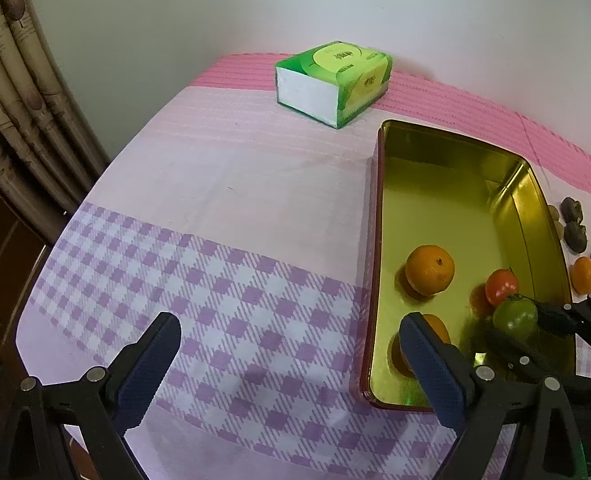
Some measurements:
Operator: From the camera, how far is the spot at pixel (198, 39)? Answer in centimetres.
Robot: 42.8 centimeters
Operator: Please tell me the depth of the tablecloth seen at (220, 273) as seen from the camera. Answer in centimetres.
Robot: 20.8 centimeters
